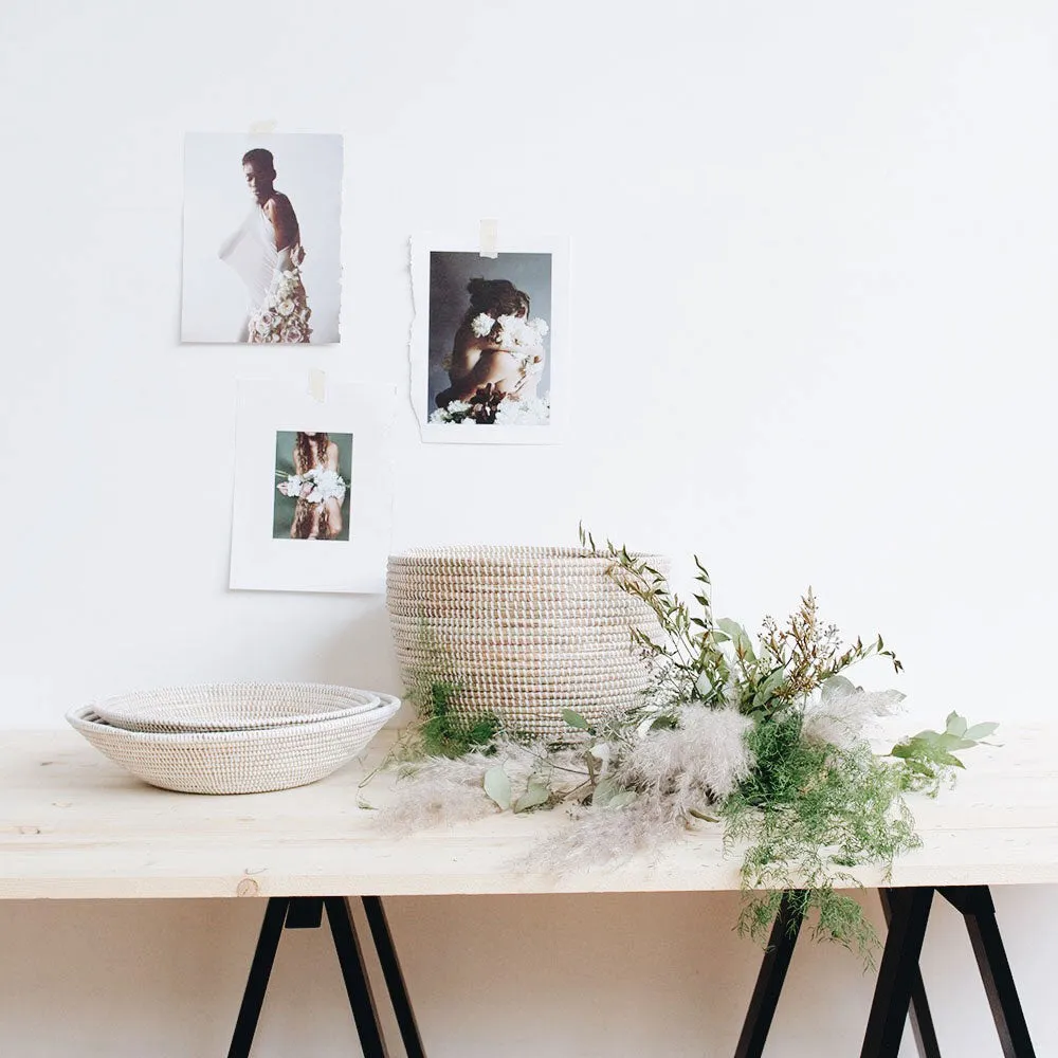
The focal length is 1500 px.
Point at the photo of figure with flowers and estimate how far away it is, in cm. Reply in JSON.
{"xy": [262, 239], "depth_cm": 215.9}
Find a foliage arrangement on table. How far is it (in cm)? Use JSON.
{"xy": [705, 758], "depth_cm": 160.7}
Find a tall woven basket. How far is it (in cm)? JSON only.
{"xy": [520, 632], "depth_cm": 181.8}
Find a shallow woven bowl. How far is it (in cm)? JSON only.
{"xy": [235, 751], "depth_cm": 167.3}
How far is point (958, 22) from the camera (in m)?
2.17
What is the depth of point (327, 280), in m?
2.15
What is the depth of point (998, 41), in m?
2.18
